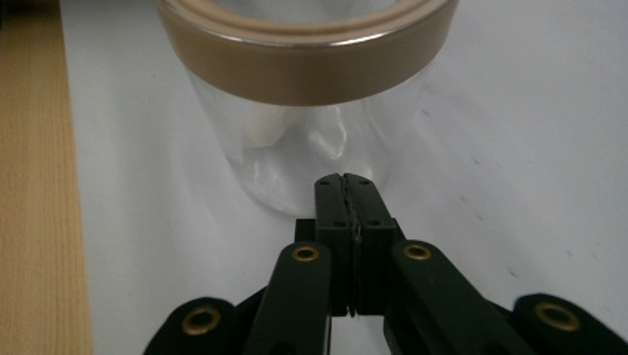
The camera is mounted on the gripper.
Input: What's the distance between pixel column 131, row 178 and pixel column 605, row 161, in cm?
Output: 23 centimetres
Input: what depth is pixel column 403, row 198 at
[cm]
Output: 15 centimetres
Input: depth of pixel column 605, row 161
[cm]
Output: 16 centimetres
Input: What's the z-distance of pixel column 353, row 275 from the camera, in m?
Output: 0.08 metres
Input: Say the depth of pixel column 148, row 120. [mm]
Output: 169 millimetres
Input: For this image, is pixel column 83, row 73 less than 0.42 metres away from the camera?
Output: yes
